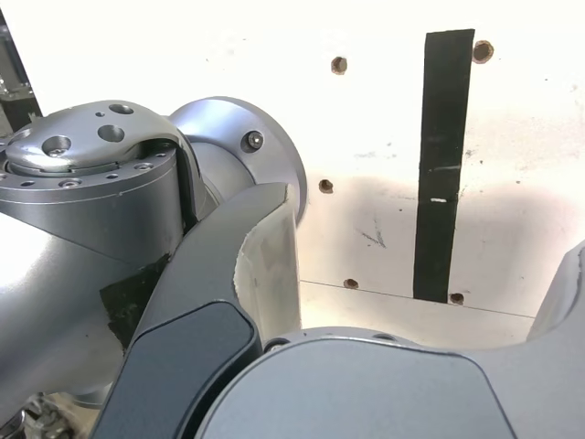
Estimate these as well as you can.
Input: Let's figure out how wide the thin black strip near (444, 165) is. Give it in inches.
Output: Around 0.8 in across.
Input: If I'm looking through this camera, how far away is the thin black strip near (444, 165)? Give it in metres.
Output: I'd say 0.183 m.
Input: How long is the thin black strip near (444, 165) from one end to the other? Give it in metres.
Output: I'd guess 0.150 m.
